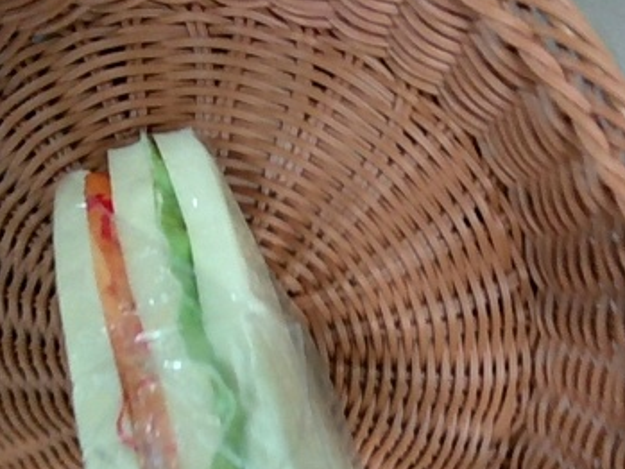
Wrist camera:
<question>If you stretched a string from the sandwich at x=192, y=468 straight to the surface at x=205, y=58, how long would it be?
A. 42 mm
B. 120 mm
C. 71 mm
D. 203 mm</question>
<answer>B. 120 mm</answer>
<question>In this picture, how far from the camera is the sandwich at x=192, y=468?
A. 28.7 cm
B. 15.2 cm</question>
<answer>B. 15.2 cm</answer>
